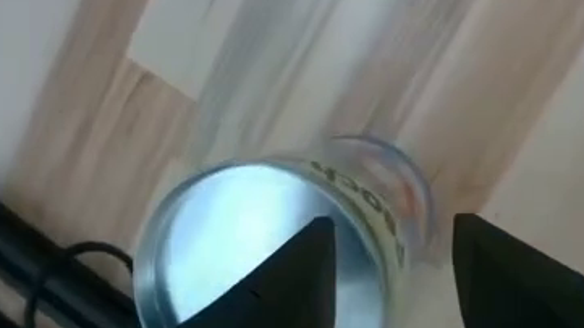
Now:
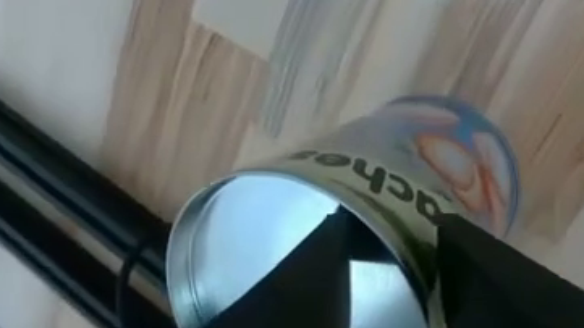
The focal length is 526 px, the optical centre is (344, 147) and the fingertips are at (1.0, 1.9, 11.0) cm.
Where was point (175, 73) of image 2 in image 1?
[101, 106]
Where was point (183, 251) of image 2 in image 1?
[149, 251]
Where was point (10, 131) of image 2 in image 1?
out of view
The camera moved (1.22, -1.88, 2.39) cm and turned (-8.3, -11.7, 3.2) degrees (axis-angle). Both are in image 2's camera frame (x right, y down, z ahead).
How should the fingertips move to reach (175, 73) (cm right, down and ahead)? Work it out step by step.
In image 1: (101, 106)
Lens distortion: small
Without the rotation = (101, 106) rotated by (8.3, 11.7, -3.2) degrees = (215, 44)
Shift in x = 215 − 175 = 40 px
Pixels from centre = 215 − 344 = -129 px
Depth = (focal length × move right − pixels from centre × move ahead) ÷ shift = (526 × 1.22 − (-129) × 2.39) ÷ 40 = (641.72 − (-308.31)) ÷ 40 = 950.03 ÷ 40 = 23.8 cm
Right of the camera = (x − centre x) × depth ÷ focal length = (175 − 344) × 23.8 ÷ 526 = -7.6 cm
Down from the camera = (y − centre y) × depth ÷ focal length = (73 − 147) × 23.8 ÷ 526 = -3.3 cm
From the fingertips = (right, down, depth) − fingertips = (-7.6, -3.3, 23.8) − (1.0, 1.9, 11.0) = (-8.6, -5.2, 12.8) cm
Would closing now pinch that exact spot? no
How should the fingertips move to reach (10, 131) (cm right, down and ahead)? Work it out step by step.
In image 1: out of view, so can't triangulate
Depth by eye ≈ 29.1 cm
Right of the camera ≈ -18.7 cm
Down from the camera ≈ -0.9 cm
From the fingertips = (right, down, depth) − fingertips = (-18.7, -0.9, 29.1) − (1.0, 1.9, 11.0) = (-19.7, -2.8, 18.1) cm
Would closing now pinch that exact spot? no
